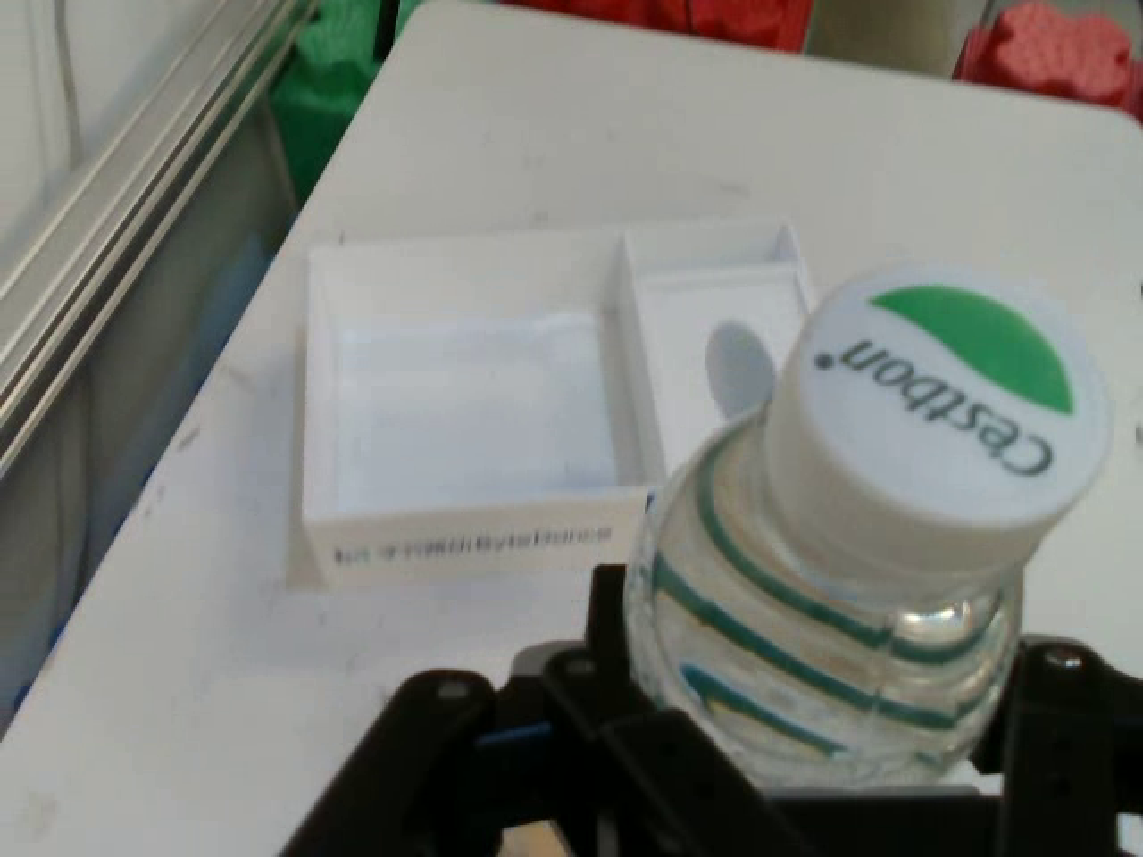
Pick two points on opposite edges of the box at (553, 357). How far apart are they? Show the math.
Real size ≈ 21.0 cm
Edge pixels: (545, 232), (567, 567)
Size in the image = √((567 - 545)² + (567 - 232)²) = 336 px
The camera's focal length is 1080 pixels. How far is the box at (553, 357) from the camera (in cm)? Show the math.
Distance from the camera = focal length × real size / size in the image = 1080 × 21.0 / 336 = 67.5 cm
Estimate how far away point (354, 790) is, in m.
0.112
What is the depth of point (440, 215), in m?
0.790
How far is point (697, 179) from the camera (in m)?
0.812
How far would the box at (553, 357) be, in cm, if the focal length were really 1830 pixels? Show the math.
Distance from the camera = focal length × real size / size in the image = 1830 × 21.0 / 336 = 114.4 cm
